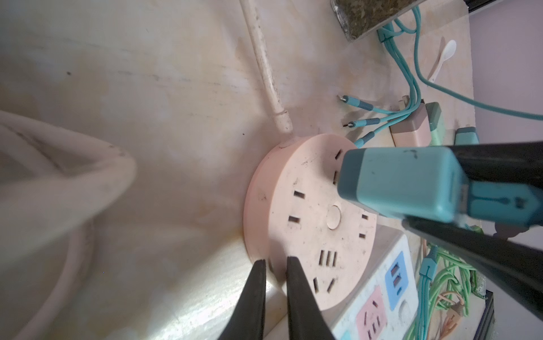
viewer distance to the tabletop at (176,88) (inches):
3.8
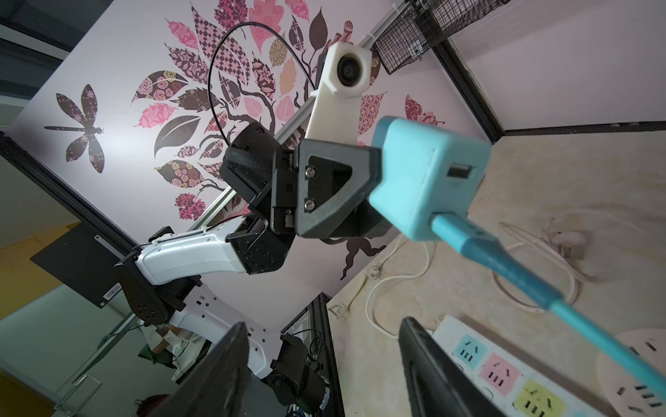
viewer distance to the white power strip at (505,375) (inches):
11.2
